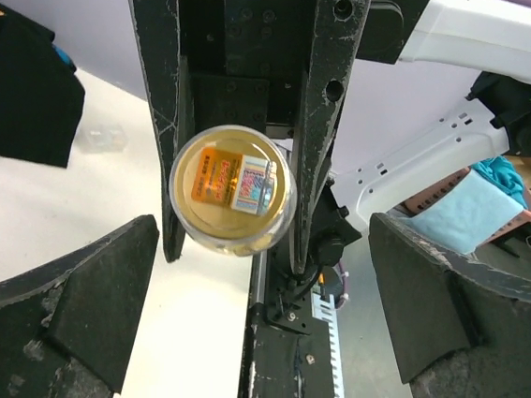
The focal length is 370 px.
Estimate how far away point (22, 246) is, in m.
0.373
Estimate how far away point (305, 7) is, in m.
0.156
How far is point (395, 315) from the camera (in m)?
0.117
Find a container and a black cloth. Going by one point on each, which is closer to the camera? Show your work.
Container: at (233, 189), depth ≈ 11.7 cm
Black cloth: at (22, 97), depth ≈ 44.1 cm
Depths: 11.7 < 44.1
Answer: container
